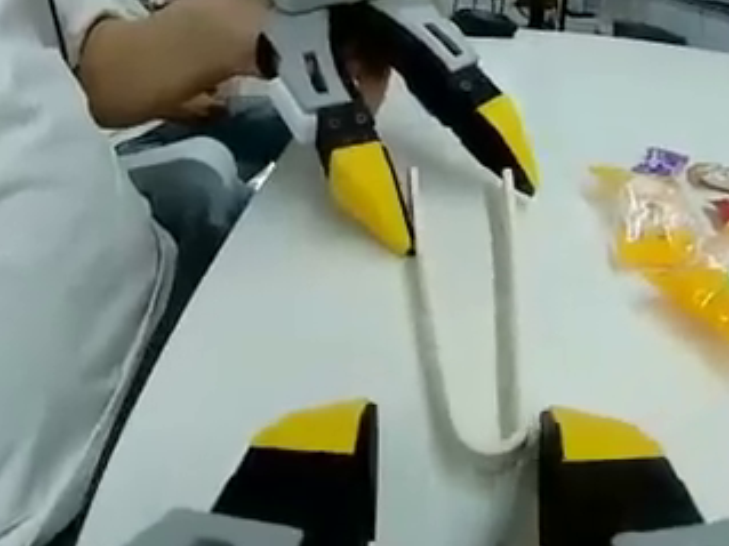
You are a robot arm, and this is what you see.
(1) Compute the depth of the point at (x=179, y=213) in camera coordinates. [cm] Round it.
Solution: roughly 50 centimetres
(2) Based on this photo, what's the distance between the point at (x=446, y=76) and the point at (x=611, y=286), in cm? Round it.
Solution: roughly 12 centimetres
(3) Which one is closer to the lens, the point at (x=467, y=480) or the point at (x=611, y=286), in this image?
Solution: the point at (x=467, y=480)
(4) Which one is farther, camera-wise: the point at (x=172, y=346) or the point at (x=446, y=76)?
Solution: the point at (x=446, y=76)
